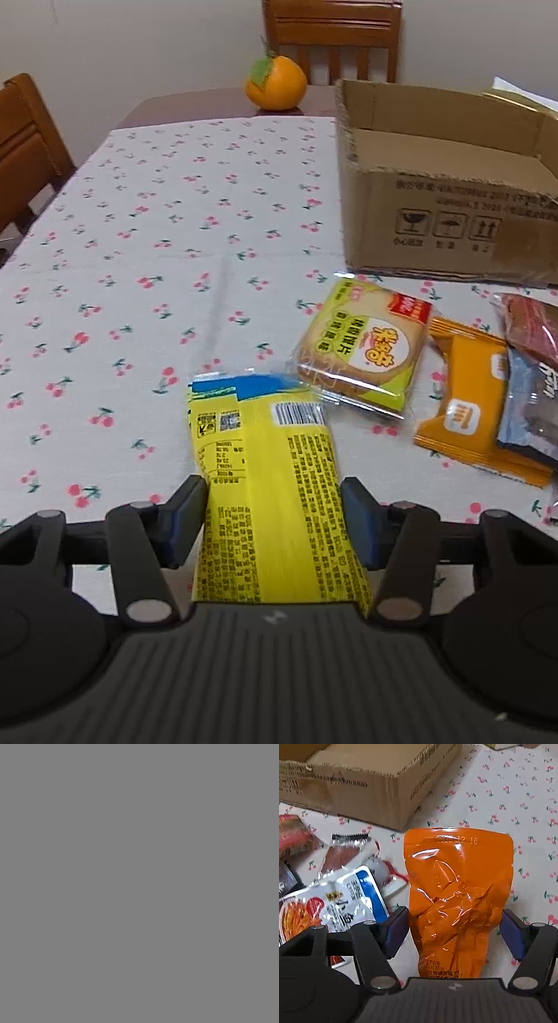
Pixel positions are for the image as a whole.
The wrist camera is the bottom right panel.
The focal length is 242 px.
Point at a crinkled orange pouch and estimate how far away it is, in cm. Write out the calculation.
Pixel: (459, 880)
Endpoints: (409, 902), (506, 902)
Span in pixels = 506 - 409 = 97 px
True span ≈ 5.5 cm
Depth = focal length × true span / span in pixels = 242 × 5.5 / 97 = 13.7 cm
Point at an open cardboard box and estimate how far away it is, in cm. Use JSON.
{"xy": [333, 786], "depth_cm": 24.7}
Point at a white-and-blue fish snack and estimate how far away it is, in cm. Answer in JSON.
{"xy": [333, 910], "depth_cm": 18.8}
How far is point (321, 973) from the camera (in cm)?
5.4
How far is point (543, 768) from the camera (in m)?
0.41
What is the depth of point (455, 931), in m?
0.12
